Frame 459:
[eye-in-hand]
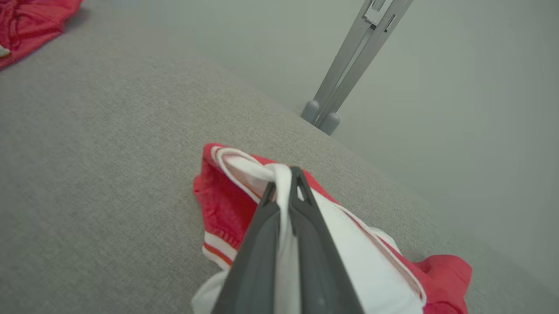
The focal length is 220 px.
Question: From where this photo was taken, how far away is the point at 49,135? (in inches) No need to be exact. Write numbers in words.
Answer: eight inches

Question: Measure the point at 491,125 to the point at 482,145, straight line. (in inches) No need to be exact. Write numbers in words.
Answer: two inches

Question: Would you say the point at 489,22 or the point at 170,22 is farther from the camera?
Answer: the point at 170,22

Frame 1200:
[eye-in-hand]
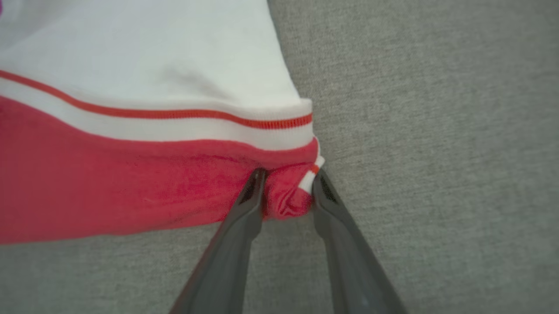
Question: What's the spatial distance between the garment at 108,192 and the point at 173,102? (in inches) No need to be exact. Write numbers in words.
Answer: two inches

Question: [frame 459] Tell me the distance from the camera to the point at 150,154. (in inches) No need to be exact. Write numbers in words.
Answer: eight inches

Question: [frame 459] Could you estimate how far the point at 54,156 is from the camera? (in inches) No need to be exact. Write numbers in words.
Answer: seven inches

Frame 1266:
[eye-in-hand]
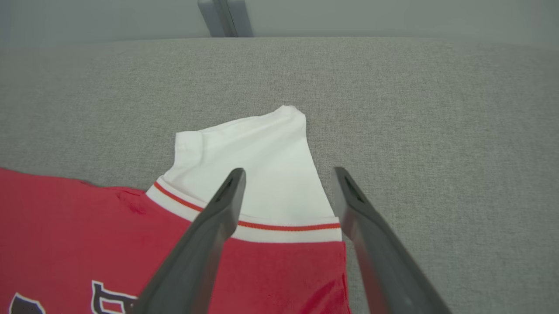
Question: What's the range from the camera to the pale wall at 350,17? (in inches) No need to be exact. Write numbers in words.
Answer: nineteen inches

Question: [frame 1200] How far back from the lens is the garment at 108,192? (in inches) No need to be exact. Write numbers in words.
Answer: four inches

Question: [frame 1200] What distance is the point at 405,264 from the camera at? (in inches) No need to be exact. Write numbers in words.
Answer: three inches

